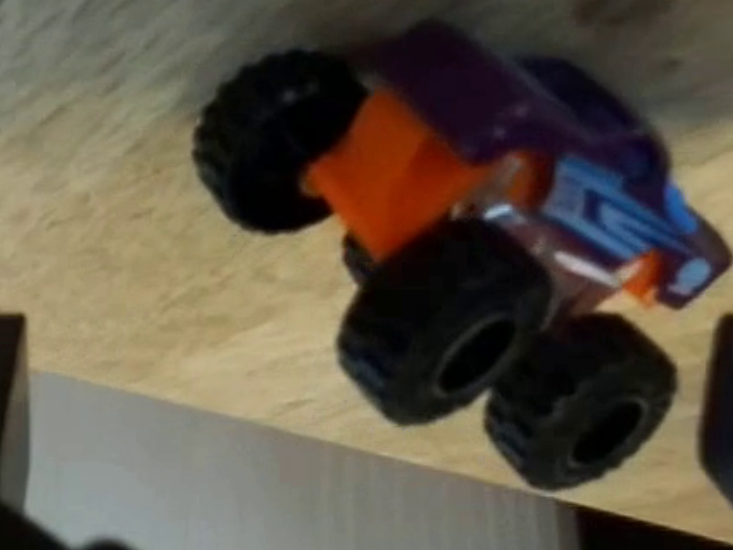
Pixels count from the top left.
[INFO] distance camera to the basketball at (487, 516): Can't see any basketball.
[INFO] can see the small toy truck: True.
